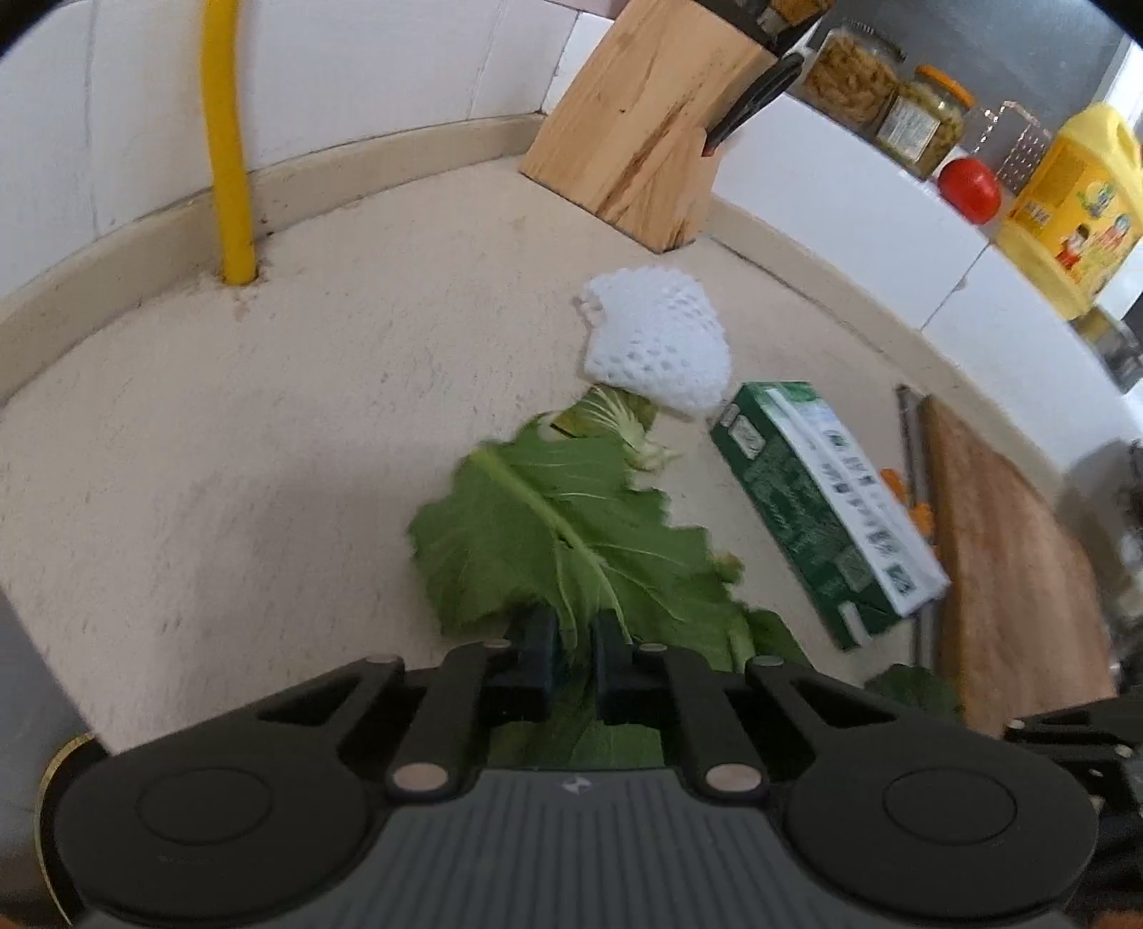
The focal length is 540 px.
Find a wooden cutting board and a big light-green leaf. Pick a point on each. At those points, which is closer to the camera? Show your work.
Wooden cutting board: at (1021, 624), depth ~ 24.8 cm
Big light-green leaf: at (553, 524), depth ~ 18.4 cm
Compare the depths: 18.4 < 24.8
Answer: big light-green leaf
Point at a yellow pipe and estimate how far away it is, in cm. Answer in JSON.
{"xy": [223, 149], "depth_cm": 17.5}
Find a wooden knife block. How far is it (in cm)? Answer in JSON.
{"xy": [621, 143], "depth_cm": 35.6}
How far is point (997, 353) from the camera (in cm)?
40.5
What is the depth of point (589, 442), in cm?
20.6
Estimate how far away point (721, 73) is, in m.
0.282
